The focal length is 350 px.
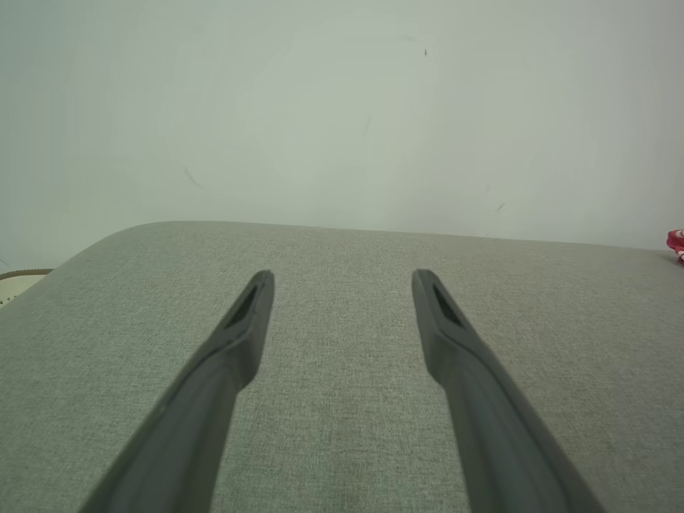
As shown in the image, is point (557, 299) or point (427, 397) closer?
point (427, 397)

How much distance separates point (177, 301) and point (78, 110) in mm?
468

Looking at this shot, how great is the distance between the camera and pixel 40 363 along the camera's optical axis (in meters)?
0.23

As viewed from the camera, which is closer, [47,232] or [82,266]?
[82,266]

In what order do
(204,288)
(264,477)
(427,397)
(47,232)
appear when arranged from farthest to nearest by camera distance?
(47,232) → (204,288) → (427,397) → (264,477)

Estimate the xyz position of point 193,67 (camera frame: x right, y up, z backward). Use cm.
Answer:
(-22.7, 28.9, -51.3)

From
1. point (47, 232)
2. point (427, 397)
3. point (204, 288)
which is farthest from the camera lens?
point (47, 232)

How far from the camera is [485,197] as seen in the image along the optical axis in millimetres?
600

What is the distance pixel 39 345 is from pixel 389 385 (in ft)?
0.84

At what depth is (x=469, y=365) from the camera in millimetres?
72

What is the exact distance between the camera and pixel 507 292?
0.33 m

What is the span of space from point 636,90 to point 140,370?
0.75 metres

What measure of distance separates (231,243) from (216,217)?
0.797 feet

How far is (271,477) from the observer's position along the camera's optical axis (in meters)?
0.18

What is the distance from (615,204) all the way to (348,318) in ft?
1.95

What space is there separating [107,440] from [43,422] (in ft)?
0.15

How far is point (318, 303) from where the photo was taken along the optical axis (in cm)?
29.6

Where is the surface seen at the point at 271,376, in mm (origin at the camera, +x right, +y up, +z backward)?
(-46, -79, -230)

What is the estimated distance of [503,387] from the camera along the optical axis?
66 mm

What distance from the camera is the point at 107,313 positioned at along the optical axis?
28.1 centimetres

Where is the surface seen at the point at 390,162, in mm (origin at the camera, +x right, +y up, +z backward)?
(79, 156, -572)

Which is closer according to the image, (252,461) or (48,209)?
(252,461)

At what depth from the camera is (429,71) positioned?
515 millimetres
